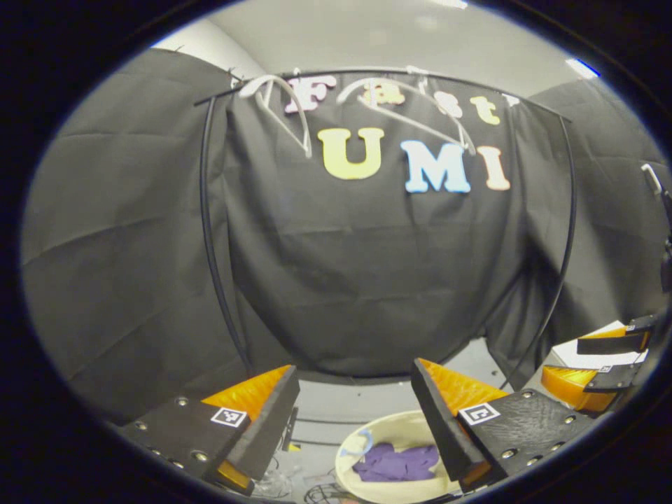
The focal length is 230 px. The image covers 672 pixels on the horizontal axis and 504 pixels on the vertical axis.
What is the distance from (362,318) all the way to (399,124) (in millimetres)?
1159

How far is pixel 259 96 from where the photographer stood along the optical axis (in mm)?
924

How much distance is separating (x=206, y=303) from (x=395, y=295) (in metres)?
0.921

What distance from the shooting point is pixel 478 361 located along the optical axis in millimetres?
1083

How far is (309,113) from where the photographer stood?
964 mm

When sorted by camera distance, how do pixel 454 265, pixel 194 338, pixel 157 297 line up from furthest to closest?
pixel 454 265 → pixel 194 338 → pixel 157 297

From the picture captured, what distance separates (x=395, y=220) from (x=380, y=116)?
646 millimetres

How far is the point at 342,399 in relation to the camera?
38.66 inches

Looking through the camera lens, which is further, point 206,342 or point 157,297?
point 206,342

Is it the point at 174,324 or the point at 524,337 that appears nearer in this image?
the point at 174,324

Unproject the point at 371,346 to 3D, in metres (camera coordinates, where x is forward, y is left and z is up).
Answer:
(1.133, -0.192, -0.600)

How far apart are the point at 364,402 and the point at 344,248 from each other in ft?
3.110

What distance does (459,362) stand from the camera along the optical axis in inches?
44.44

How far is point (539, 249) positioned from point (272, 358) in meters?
1.733

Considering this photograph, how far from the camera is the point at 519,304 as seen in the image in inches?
38.56

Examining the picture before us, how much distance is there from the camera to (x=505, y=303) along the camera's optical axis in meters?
1.062

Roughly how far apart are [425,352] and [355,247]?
821 mm

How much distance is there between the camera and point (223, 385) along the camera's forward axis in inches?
34.00

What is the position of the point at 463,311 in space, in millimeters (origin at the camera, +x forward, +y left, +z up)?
(1064, -711, -380)

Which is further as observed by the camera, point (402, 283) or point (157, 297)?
point (402, 283)

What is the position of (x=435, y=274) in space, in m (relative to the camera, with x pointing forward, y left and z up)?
(1.022, -0.488, -0.127)

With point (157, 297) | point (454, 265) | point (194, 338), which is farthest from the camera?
point (454, 265)

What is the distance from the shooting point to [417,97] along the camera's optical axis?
0.878 m
